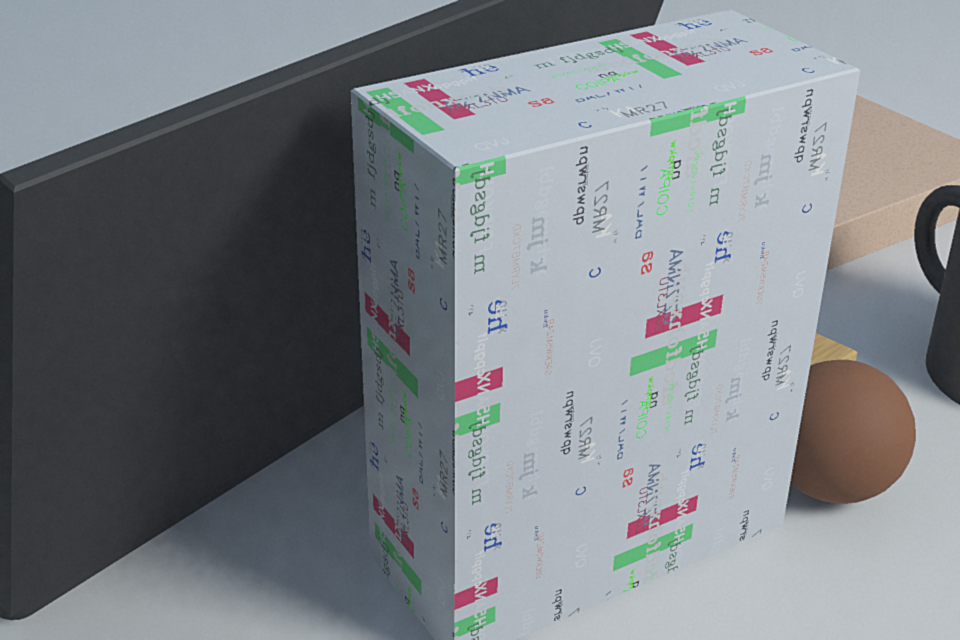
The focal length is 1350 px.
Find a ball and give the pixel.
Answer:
[851,433]

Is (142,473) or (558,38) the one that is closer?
(142,473)

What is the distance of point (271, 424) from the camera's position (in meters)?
0.534

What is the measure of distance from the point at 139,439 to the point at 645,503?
177 millimetres

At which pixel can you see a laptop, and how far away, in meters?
(201, 291), 0.436 meters

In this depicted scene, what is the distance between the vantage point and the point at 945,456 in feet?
1.860

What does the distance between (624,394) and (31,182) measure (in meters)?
0.198

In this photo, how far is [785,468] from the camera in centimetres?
51.1

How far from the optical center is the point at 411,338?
16.54 inches

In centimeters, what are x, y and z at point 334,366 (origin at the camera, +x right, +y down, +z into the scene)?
(-5.9, 1.9, 54.5)

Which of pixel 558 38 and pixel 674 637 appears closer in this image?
pixel 674 637

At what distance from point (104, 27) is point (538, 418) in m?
0.677

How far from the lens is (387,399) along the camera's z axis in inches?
17.78

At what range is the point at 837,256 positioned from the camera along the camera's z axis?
27.40 inches

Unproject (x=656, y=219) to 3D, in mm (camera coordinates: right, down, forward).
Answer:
(54, -31, 412)

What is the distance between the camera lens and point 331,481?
0.549 m

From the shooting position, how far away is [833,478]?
51.2cm

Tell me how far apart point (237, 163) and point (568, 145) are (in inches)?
4.02

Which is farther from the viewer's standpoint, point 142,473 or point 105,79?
point 105,79
